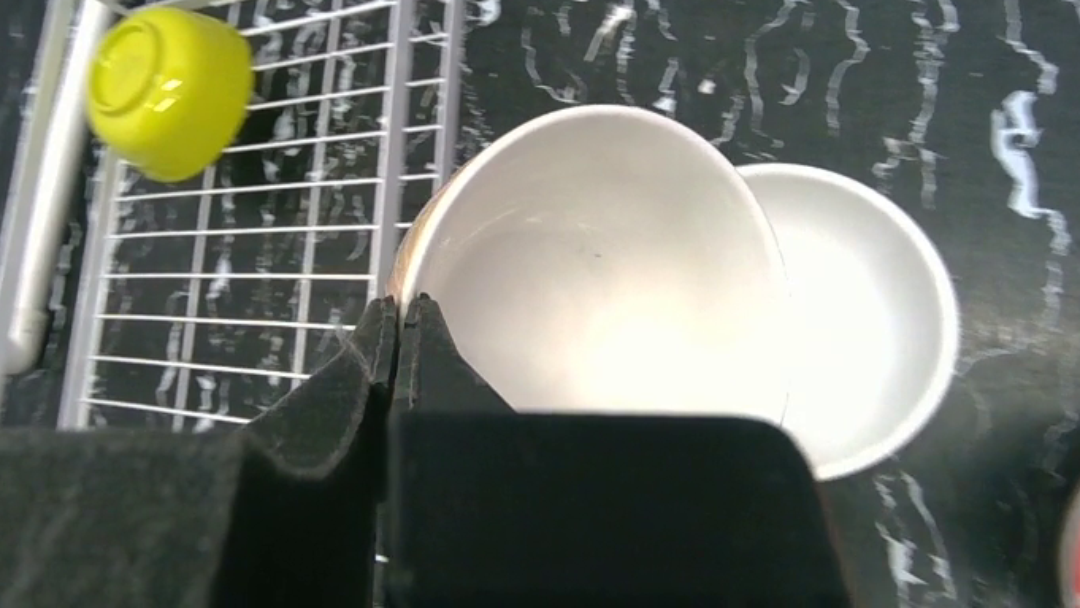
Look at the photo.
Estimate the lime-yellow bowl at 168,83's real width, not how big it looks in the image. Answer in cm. Approximately 9.8 centimeters.
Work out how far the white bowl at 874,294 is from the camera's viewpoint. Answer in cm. Approximately 26.0 centimeters.
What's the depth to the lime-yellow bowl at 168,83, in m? Approximately 0.392 meters.
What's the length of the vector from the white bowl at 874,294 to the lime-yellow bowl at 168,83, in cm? Approximately 36.4 centimeters.
